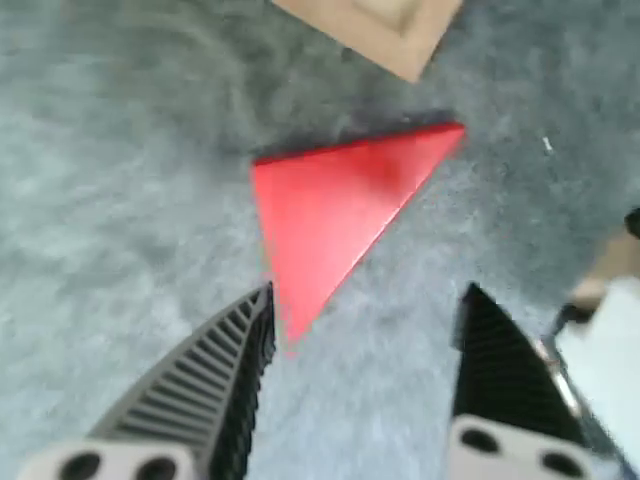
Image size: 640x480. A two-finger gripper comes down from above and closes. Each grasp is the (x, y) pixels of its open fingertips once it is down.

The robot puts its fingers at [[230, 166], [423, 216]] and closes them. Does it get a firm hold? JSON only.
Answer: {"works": true}

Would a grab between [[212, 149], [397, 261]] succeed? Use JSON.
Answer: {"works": true}

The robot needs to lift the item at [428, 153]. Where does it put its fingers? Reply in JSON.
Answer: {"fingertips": [[220, 152], [391, 257]]}

